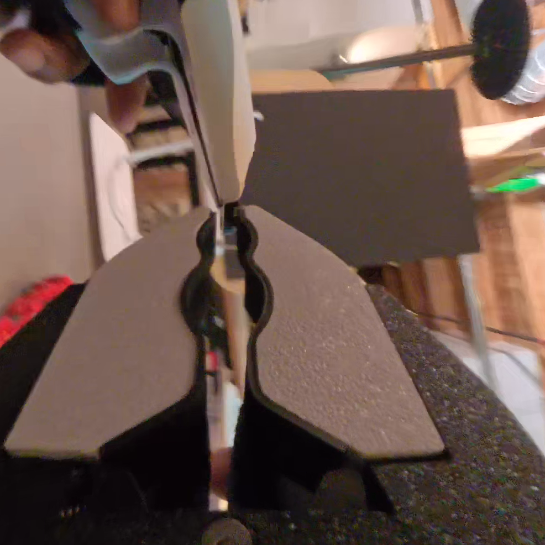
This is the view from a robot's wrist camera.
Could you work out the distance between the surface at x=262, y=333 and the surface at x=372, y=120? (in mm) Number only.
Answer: 715
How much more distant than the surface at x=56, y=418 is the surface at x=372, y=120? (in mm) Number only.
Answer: 662
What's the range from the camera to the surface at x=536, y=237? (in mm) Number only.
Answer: 4254
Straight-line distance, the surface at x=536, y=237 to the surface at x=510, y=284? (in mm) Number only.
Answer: 968
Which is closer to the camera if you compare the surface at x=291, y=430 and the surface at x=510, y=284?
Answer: surface at x=291, y=430
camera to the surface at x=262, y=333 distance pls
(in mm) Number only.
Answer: 83
